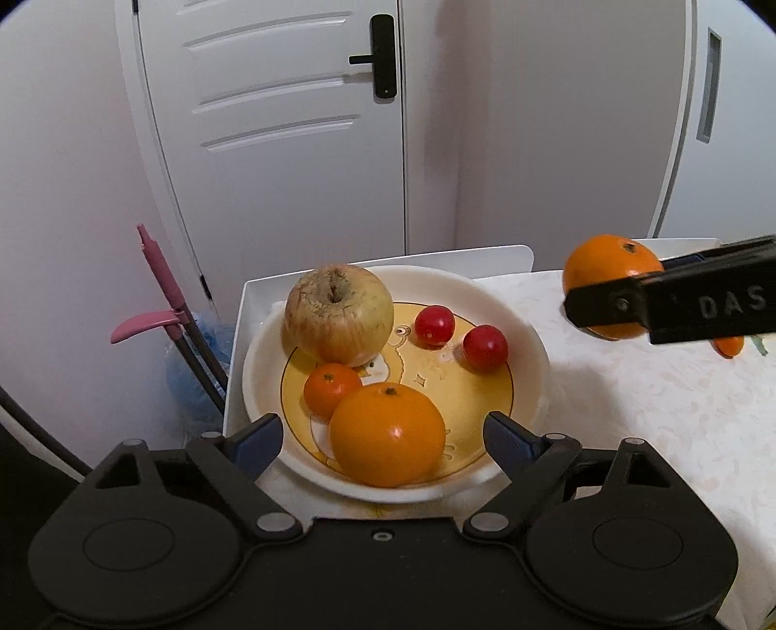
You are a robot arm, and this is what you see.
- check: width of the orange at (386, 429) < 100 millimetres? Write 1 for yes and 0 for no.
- 1
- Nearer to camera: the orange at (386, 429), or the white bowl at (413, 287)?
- The orange.
